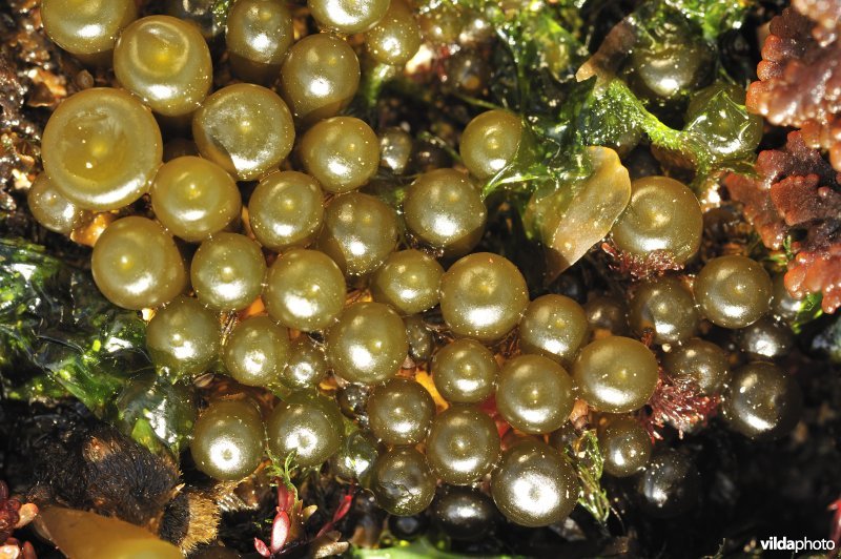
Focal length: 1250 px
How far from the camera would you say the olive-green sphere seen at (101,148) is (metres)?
0.151 m.

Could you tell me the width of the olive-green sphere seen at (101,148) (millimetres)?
15 mm.

